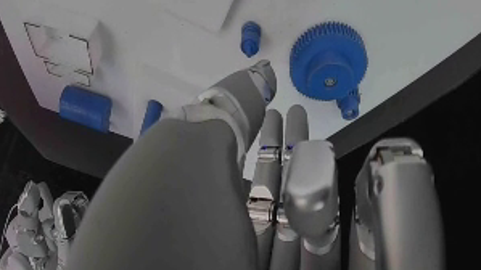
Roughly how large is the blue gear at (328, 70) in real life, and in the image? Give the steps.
Real span: about 4.8 cm
Edges: (328, 23), (328, 100)
Apparent span = 100 - 23 = 77 px
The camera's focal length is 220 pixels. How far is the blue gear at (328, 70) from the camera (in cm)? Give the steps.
Depth = focal length * real span / apparent span = 220 * 4.8 / 77 = 13.7 cm
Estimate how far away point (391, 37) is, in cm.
11.7
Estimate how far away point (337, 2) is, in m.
0.112
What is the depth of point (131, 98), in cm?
22.9
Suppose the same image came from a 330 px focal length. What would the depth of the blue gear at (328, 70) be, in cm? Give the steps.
Depth = focal length * real span / apparent span = 330 * 4.8 / 77 = 20.6 cm
